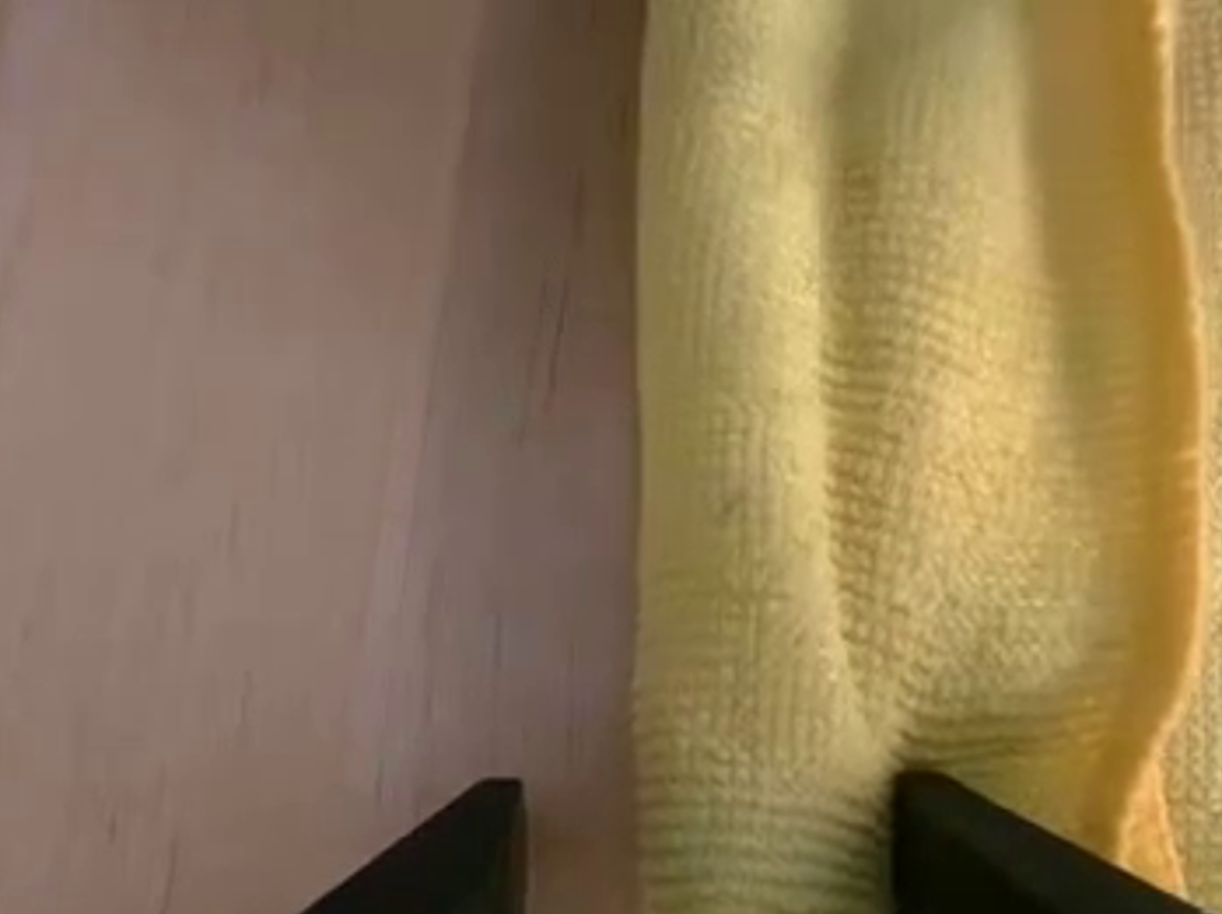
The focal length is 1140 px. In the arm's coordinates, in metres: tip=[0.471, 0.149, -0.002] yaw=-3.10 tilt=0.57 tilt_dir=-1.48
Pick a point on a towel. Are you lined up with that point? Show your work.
Towel: pixel (1020, 292)
Going straight down, the gripper lands at: (707, 824)
Error right in the picture ≈ 0.030 m
Error up in the picture ≈ 0.050 m
Picture right, in the arm's axes = (cos(yaw), sin(yaw)) = (cos(-3.10), sin(-3.10)) = (-0.999, -0.042)
Picture up, in the arm's axes = (-sin(yaw), cos(yaw)) = (0.042, -0.999)
Move = error right × picture right + error up × picture up = 0.030 × (-0.999, -0.042) + 0.050 × (0.042, -0.999) = (-0.028, -0.051) m
New position = tip + move = (0.471, 0.149) + (-0.028, -0.051) = (0.443, 0.098) m
Length of the move = √((-0.028)² + (-0.051)²) = 0.058 m
Lined up (within 0.02 m)? 0.058 ≥ 0.02, so no
